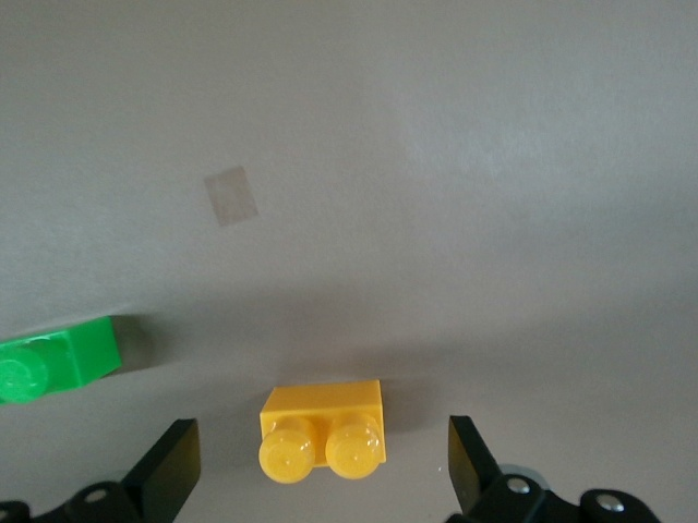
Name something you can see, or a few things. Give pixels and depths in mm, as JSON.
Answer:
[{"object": "yellow block", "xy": [323, 434], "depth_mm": 214}, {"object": "green brick", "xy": [57, 360], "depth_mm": 202}]

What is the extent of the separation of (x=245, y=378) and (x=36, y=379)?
10.0cm

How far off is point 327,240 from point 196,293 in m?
0.081

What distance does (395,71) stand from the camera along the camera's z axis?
231mm

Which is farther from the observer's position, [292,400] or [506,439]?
[506,439]

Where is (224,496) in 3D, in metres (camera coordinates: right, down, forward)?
(-0.078, 0.139, 0.253)

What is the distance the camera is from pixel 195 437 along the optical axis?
0.489ft

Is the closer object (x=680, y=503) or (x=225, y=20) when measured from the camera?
(x=225, y=20)

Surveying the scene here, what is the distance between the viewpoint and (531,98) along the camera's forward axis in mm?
232

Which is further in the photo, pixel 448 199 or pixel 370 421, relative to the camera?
pixel 448 199

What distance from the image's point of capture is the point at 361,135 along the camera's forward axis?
0.234 m

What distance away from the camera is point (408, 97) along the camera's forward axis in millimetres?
232

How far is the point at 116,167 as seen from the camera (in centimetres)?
23.5

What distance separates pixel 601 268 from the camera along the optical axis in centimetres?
24.0

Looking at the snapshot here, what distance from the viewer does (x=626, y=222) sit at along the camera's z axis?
0.238 metres

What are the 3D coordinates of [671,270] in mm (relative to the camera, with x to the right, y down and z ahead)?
(183, 3, 240)

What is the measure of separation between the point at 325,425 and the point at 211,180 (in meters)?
0.146

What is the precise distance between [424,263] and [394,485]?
13.5 cm
